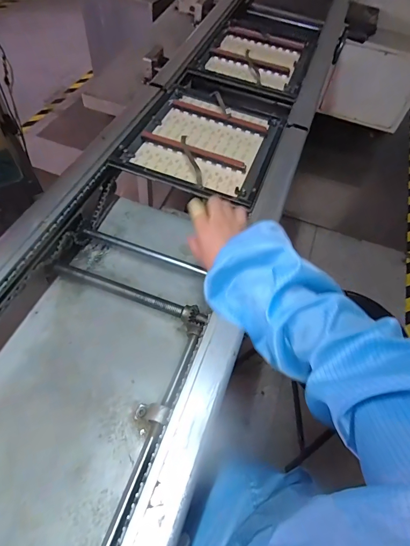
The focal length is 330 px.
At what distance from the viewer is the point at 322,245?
1516 mm

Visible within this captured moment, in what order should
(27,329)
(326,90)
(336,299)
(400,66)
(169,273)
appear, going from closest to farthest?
(336,299), (27,329), (169,273), (400,66), (326,90)

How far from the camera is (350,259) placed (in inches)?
57.84

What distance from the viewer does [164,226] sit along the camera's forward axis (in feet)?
2.184

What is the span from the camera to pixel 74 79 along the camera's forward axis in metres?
1.982

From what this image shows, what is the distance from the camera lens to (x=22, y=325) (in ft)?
1.736

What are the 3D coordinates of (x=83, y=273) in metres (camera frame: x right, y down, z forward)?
(-0.201, 0.001, 0.556)

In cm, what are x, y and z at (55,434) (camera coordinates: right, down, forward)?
(-20.2, 21.8, 45.3)

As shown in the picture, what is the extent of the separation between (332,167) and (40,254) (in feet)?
6.354

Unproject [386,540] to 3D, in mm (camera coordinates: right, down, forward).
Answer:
(104, 152, 191)

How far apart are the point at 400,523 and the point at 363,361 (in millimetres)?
189

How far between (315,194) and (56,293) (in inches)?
63.65

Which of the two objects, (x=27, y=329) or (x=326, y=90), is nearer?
(x=27, y=329)

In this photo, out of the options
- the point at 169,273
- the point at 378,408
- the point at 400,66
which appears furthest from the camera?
the point at 400,66

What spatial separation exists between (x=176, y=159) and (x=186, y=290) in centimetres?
24.8

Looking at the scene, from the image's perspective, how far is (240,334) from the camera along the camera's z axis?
0.437m

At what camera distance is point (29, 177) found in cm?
62.2

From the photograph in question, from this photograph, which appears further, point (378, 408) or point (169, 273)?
point (169, 273)

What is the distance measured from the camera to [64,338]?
531 mm

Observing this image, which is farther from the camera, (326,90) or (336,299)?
(326,90)

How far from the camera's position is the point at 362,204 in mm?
1877

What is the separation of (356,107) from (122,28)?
3.791 feet

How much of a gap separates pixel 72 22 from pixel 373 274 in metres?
2.012
